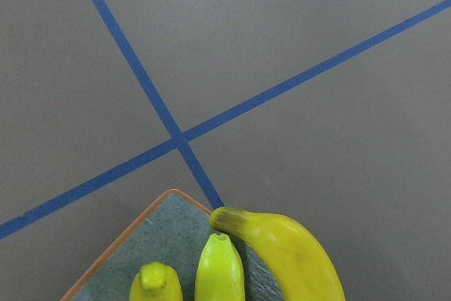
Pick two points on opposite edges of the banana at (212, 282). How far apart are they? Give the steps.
True span ≈ 3.2 cm
Endpoints: (195, 282), (243, 282)
Span in pixels = 243 - 195 = 48 px
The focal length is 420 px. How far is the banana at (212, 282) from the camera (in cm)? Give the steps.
Depth = focal length * true span / span in pixels = 420 * 3.2 / 48 = 28.0 cm
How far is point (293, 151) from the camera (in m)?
0.399
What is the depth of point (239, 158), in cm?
38.2
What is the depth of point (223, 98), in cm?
39.8
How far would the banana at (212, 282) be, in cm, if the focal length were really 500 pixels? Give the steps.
Depth = focal length * true span / span in pixels = 500 * 3.2 / 48 = 33.3 cm
